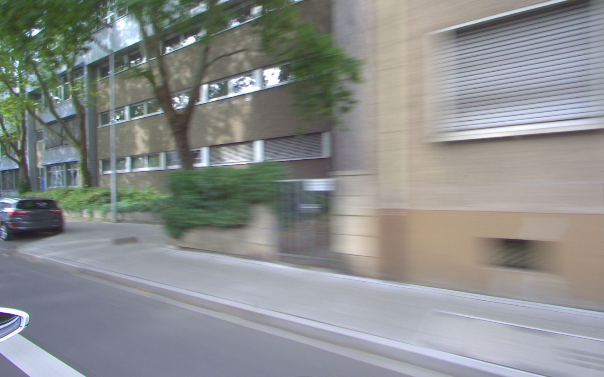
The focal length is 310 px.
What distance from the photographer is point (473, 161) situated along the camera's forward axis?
408cm

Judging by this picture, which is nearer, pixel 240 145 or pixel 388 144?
pixel 388 144

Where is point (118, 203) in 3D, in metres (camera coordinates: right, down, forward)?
(-9.26, 0.44, 15.56)

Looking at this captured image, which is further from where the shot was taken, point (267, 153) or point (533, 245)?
point (267, 153)

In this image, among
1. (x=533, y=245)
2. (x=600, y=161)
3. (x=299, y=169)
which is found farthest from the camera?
(x=299, y=169)

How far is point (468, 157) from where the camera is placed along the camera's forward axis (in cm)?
410

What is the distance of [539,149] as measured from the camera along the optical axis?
3.71 m

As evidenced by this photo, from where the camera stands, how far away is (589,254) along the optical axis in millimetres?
3494

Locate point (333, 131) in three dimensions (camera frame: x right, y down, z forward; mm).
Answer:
(1462, -2839, 14503)

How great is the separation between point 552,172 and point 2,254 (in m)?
11.9

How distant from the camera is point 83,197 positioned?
16608 millimetres

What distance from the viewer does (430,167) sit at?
4.36 meters

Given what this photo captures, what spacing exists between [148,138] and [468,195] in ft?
75.3

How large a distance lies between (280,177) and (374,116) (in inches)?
84.5

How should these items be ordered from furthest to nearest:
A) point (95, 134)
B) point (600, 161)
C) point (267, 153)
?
point (95, 134), point (267, 153), point (600, 161)

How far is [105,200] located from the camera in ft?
52.8

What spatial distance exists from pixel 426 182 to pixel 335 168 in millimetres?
10212

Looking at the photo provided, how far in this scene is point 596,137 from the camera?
3449mm

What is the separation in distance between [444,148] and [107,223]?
46.5 feet

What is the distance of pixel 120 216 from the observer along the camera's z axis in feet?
47.2

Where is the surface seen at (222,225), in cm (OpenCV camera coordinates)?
(-165, 61, 637)

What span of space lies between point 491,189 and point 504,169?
29 centimetres

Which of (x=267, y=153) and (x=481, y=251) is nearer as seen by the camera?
(x=481, y=251)
